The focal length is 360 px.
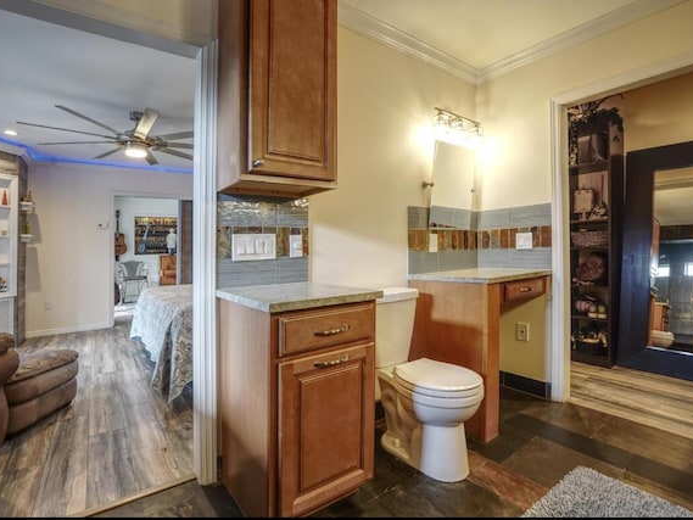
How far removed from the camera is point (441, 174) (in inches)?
102

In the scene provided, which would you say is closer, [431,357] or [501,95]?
[431,357]

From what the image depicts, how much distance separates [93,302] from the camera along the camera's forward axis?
484 cm

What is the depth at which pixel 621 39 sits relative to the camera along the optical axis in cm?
222

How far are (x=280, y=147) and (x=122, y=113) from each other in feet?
9.03

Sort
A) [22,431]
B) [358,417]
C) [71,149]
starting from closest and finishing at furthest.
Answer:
[358,417] → [22,431] → [71,149]

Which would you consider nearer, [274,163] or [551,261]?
[274,163]

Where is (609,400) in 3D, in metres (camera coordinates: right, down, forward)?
(1.82, 0.97, 2.54)

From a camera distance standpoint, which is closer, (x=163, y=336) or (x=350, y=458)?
(x=350, y=458)

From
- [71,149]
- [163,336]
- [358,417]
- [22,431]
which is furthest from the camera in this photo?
[71,149]

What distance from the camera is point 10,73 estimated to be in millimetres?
2477

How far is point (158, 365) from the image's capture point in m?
2.60

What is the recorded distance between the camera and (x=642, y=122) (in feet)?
10.5

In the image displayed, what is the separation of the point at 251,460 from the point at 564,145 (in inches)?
106

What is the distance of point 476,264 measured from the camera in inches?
115

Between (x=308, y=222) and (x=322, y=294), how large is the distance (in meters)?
0.61

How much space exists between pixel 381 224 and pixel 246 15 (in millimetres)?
1316

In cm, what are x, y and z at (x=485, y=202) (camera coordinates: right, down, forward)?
(110, -45, 288)

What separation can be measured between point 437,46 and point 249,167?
1862mm

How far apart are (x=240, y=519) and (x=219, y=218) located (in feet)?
4.06

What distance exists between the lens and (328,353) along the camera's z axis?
1.37 meters

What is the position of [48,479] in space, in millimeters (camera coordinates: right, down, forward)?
(-1406, 1031, 1665)

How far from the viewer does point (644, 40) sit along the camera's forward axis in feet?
7.00
